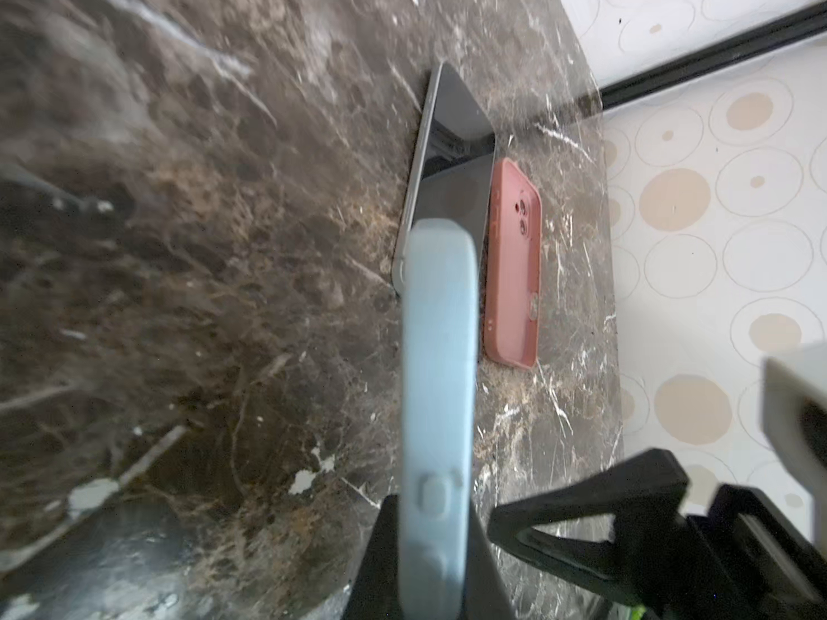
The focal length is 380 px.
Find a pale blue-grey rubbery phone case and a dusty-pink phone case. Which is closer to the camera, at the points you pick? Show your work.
Pale blue-grey rubbery phone case: pixel (437, 374), depth ≈ 5.4 cm
Dusty-pink phone case: pixel (513, 292), depth ≈ 30.1 cm
Compare the depths: 5.4 < 30.1
Closer: pale blue-grey rubbery phone case
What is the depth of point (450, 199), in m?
0.228
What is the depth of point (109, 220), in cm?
10.2
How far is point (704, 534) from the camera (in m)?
0.146
